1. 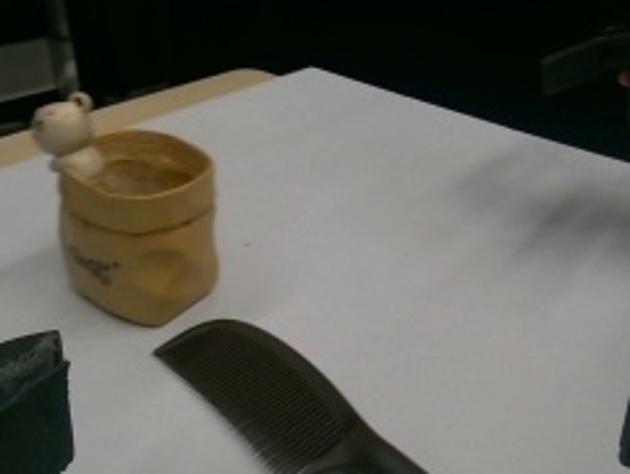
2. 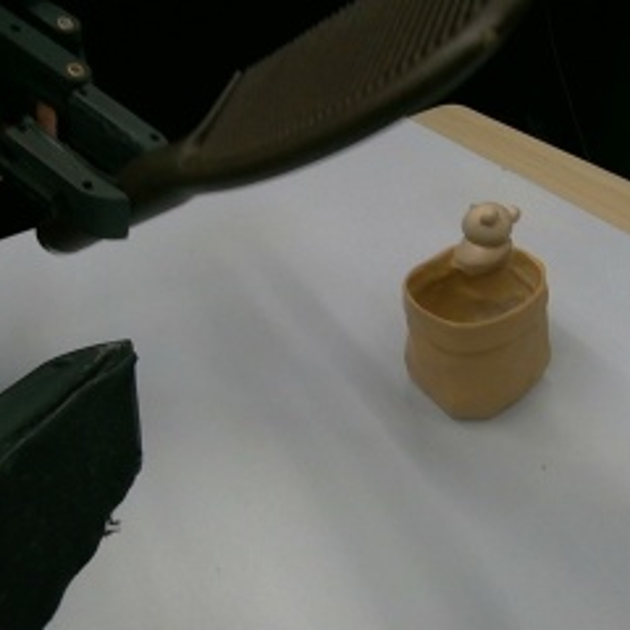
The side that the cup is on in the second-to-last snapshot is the left.
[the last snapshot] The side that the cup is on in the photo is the right.
